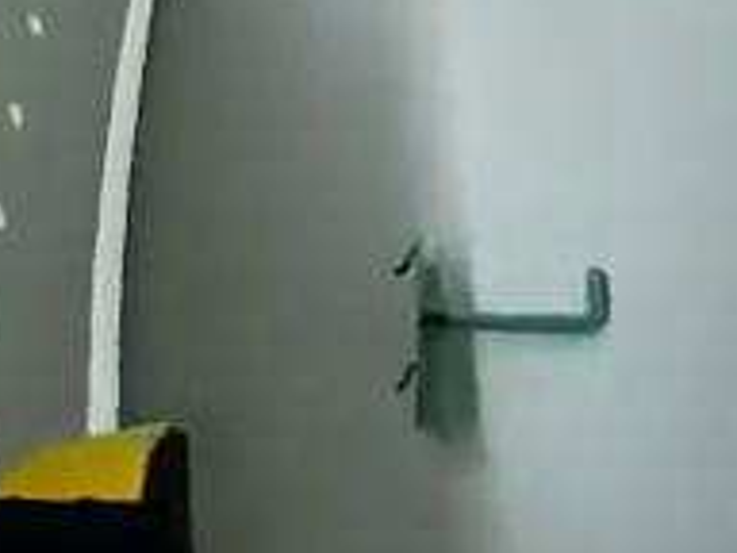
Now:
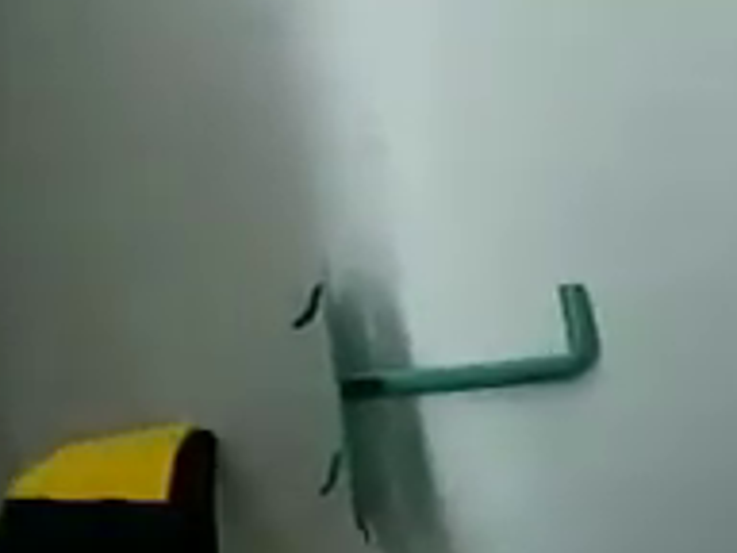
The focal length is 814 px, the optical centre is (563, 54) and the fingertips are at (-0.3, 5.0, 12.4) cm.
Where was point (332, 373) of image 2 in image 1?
[416, 307]
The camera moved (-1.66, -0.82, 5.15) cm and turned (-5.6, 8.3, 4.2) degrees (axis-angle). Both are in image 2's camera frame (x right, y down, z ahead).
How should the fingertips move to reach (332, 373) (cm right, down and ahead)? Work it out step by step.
Match in image 1: (416, 307)
Lens distortion: too large to triangulate
Depth ≈ 12.3 cm
Right of the camera ≈ -3.8 cm
Down from the camera ≈ 5.2 cm
From the fingertips = (right, down, depth) − fingertips = (-3.8, 5.2, 12.3) − (-0.3, 5.0, 12.4) = (-3.5, 0.2, -0.1) cm
Between the fingers? maybe
